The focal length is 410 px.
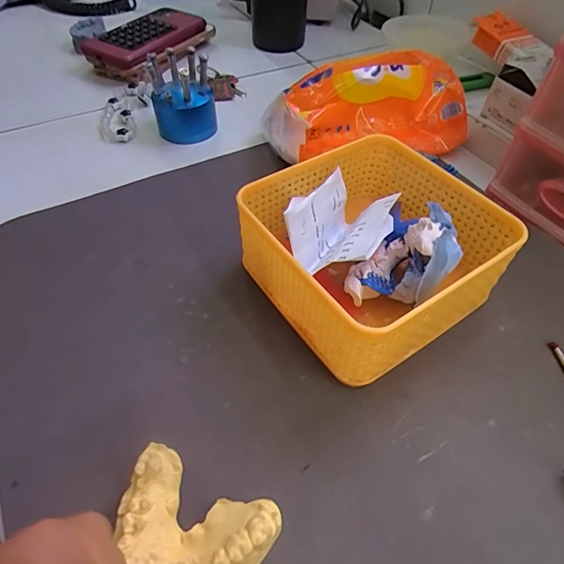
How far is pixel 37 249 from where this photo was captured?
0.303 metres

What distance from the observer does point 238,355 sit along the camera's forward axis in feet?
0.826

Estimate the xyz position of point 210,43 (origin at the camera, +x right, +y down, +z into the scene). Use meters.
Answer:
(-0.095, -0.318, 0.547)

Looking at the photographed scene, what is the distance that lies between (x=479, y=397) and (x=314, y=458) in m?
0.103

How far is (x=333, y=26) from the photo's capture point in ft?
2.016

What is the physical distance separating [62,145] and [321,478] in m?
0.389

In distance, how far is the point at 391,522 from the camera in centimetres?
19.6

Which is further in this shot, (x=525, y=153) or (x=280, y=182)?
(x=525, y=153)

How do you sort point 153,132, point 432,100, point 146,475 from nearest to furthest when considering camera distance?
point 146,475 → point 432,100 → point 153,132

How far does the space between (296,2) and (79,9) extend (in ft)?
1.083

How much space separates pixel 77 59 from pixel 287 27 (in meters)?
0.269

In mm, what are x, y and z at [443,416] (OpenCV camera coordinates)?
(90, 75, 230)

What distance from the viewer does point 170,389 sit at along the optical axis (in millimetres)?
237

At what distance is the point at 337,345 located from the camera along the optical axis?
0.714 ft

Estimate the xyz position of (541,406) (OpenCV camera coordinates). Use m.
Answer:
(0.147, 0.071, 0.233)

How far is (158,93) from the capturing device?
38.2cm

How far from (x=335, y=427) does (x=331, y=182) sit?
153mm

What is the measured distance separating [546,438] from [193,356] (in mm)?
203

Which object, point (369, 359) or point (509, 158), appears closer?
point (369, 359)

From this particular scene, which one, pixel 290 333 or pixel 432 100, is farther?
pixel 432 100

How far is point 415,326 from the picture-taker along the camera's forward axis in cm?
21.6

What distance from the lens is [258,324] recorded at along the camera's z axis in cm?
26.6

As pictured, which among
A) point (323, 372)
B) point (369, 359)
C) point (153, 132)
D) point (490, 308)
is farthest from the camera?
point (153, 132)
